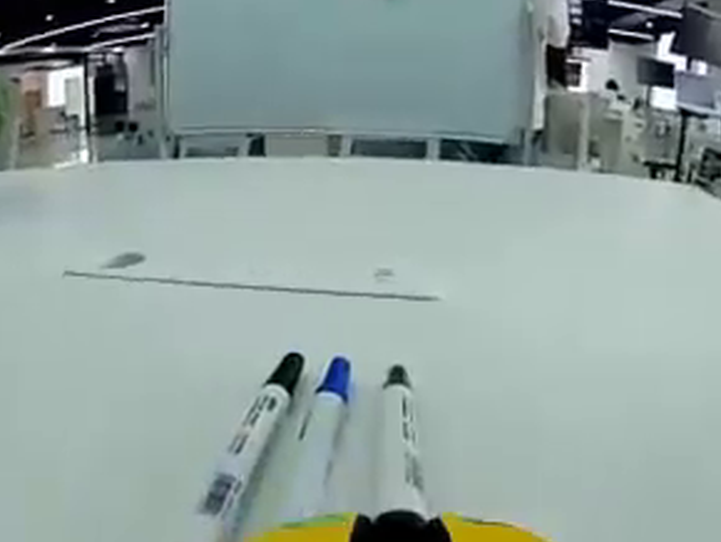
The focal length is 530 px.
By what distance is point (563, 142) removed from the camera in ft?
7.644

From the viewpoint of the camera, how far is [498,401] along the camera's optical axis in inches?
8.85

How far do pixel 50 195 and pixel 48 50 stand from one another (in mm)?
5509

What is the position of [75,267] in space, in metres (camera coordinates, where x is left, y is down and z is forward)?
(0.241, -0.005, 0.398)

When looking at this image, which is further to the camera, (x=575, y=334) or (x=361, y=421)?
(x=575, y=334)

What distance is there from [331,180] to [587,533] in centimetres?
64.6

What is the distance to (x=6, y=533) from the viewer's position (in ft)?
0.450

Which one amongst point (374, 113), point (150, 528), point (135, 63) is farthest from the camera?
point (135, 63)

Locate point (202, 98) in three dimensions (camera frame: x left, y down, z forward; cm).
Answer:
(40.2, -44.0, 124.5)

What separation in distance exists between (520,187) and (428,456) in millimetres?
579

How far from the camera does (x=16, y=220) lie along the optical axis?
0.583m

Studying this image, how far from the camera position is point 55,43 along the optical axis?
4688 mm

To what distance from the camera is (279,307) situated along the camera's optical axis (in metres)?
0.326

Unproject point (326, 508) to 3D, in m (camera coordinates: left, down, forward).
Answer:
(0.012, 0.079, 0.164)

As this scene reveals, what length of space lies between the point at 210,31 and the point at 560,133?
5.748ft

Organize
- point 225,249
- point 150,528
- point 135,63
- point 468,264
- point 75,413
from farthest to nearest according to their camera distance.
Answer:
point 135,63 > point 225,249 > point 468,264 > point 75,413 > point 150,528

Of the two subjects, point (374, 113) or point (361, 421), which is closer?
point (361, 421)

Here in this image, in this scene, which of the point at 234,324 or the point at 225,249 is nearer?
the point at 234,324

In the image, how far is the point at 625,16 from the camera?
505.0cm

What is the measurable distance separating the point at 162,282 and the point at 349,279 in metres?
0.137

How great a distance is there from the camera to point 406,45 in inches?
44.03

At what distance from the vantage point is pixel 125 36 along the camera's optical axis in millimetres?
4577

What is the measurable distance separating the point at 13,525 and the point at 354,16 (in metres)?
1.190
